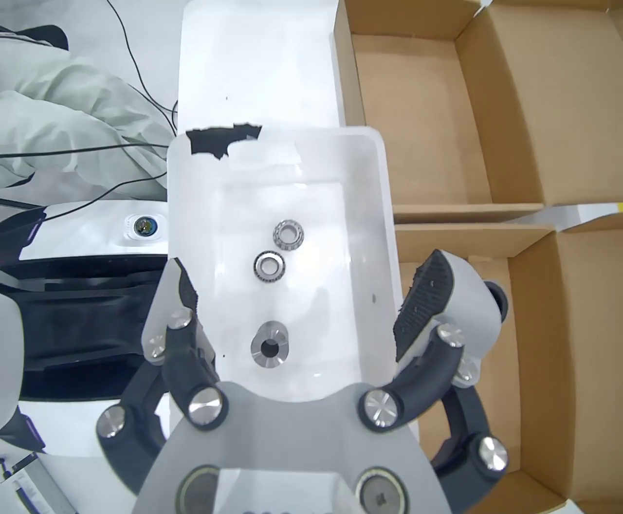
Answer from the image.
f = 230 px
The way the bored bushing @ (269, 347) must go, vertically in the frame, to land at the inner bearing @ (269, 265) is up.
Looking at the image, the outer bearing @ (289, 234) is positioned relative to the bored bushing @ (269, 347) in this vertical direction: up.
